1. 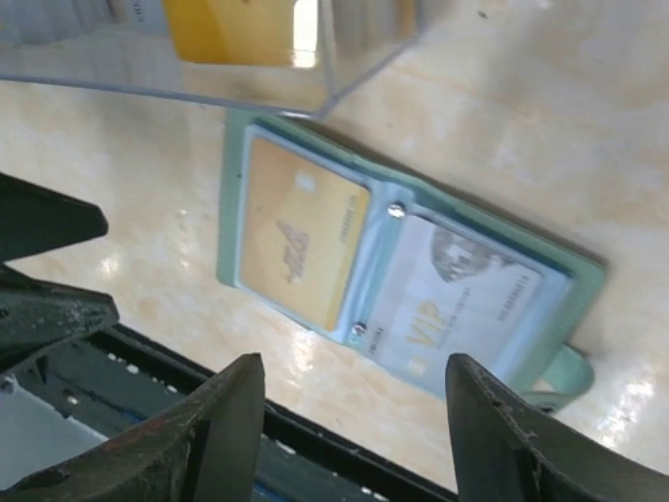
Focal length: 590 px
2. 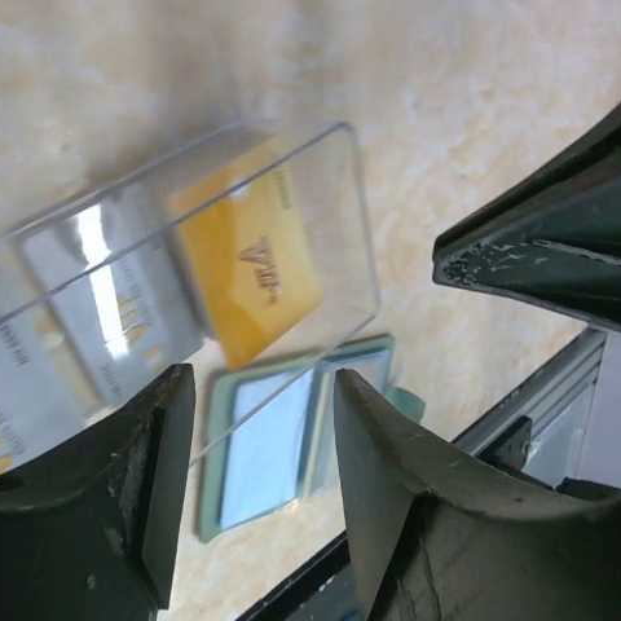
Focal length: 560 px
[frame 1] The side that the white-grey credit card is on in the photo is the right.
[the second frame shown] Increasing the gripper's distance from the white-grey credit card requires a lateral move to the right.
